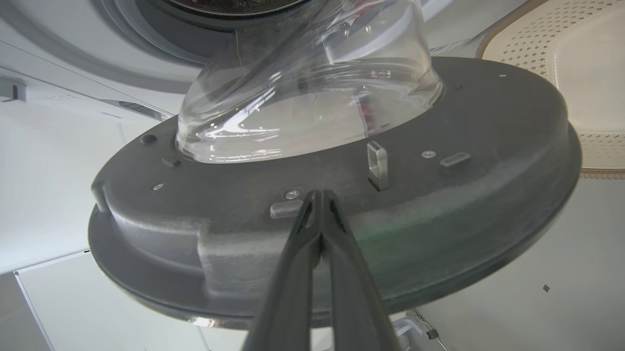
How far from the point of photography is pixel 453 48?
0.48 m

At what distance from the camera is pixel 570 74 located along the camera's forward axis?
1.149ft

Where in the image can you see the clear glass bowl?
(302, 98)

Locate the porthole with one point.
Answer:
[147, 29]

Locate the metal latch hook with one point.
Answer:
(377, 165)
